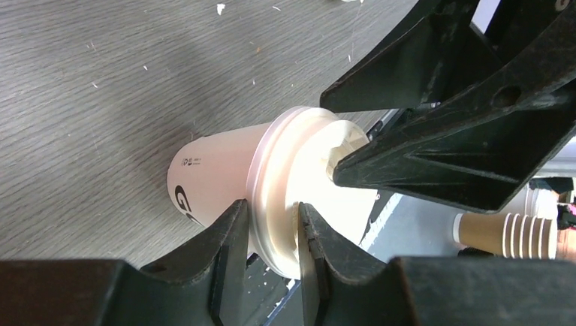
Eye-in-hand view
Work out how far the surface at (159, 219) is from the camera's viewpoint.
Around 22.0 centimeters
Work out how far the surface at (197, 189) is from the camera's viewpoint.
Around 18.4 centimeters
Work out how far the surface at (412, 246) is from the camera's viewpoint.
Around 53.7 centimeters
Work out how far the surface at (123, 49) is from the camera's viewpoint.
Around 20.1 centimeters
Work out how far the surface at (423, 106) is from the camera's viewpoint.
Around 23.4 centimeters
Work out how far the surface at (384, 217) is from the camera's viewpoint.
Around 46.0 centimeters
